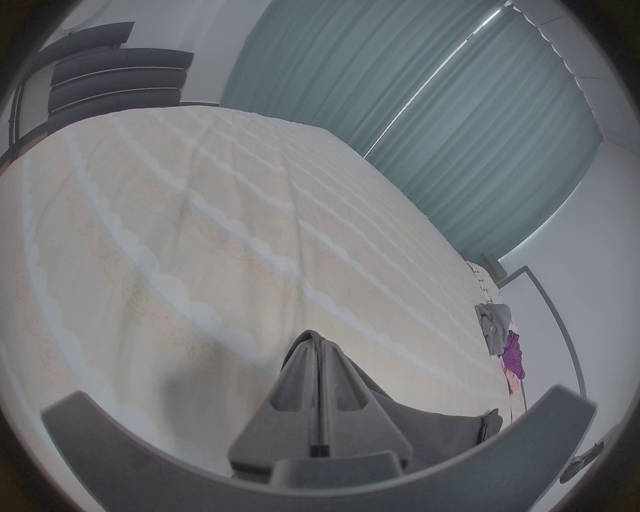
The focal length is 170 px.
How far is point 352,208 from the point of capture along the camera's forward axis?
32.9 cm

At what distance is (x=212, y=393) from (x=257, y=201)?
0.599 feet

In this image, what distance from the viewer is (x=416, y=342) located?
203mm

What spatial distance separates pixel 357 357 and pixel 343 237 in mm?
157

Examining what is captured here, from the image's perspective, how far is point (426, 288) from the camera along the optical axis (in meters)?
0.32

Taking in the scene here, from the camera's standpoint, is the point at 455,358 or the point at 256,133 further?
the point at 256,133

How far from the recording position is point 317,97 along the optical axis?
3.641 ft

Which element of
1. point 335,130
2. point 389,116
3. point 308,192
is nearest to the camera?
point 308,192

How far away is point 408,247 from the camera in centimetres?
39.9

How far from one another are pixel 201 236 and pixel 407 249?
397mm

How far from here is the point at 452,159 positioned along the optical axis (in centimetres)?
104.2

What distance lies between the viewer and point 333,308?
0.16 meters

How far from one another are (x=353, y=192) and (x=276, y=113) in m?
1.51

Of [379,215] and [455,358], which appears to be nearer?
[455,358]

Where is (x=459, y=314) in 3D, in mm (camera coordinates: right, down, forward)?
(366, 153, 363)

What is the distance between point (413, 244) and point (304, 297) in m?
0.40

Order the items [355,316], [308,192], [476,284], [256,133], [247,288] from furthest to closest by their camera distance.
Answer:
[476,284] → [256,133] → [308,192] → [355,316] → [247,288]

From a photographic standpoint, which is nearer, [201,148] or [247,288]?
[247,288]

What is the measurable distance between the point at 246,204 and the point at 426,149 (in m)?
1.50

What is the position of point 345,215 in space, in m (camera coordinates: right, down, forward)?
(0.045, -0.071, 0.294)

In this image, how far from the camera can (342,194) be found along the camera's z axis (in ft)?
1.15

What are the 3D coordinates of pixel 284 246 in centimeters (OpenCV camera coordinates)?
(-3.5, -0.9, 16.9)

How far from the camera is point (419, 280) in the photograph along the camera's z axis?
32.3 centimetres
